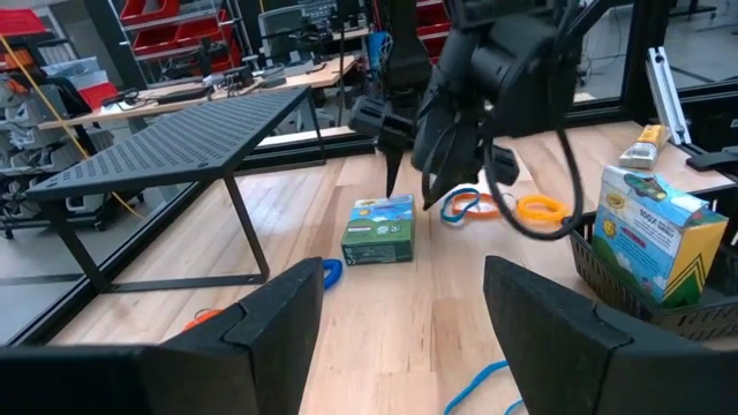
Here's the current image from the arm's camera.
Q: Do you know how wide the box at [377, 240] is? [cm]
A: 7.3 centimetres
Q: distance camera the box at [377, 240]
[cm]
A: 37.9 centimetres
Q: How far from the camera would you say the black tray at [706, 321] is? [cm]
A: 23.8 centimetres
